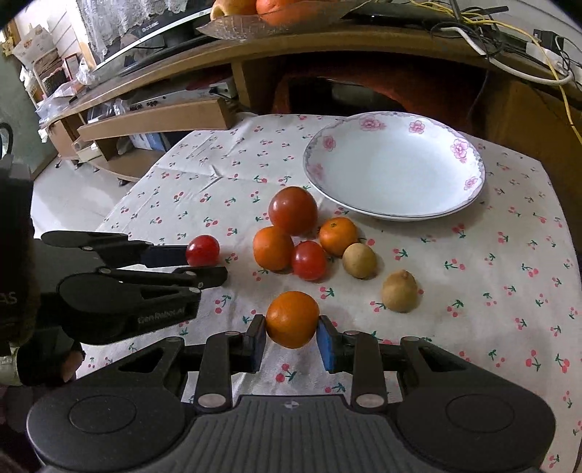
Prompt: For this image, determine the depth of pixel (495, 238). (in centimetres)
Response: ~19.3 centimetres

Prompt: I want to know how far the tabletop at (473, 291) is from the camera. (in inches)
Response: ~6.8 inches

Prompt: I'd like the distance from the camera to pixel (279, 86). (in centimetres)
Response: ~38.8 centimetres

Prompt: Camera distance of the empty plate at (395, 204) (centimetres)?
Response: ~23.1 centimetres

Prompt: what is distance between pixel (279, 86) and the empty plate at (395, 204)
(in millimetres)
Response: ~308 millimetres

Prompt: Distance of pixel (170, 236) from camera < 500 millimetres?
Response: yes

